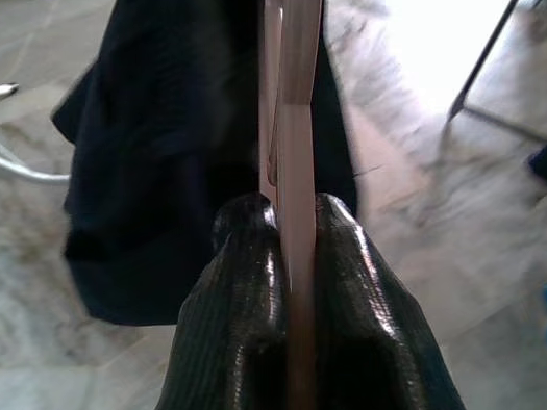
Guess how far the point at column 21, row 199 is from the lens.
It's about 945 millimeters away.

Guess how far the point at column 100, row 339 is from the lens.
It's about 774 millimeters away.

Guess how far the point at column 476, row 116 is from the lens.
It's about 1152 millimeters away.

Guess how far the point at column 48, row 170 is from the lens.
It's about 995 millimeters away.

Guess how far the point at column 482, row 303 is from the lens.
It's about 846 millimeters away.

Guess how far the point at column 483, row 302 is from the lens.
It's about 847 millimeters away.

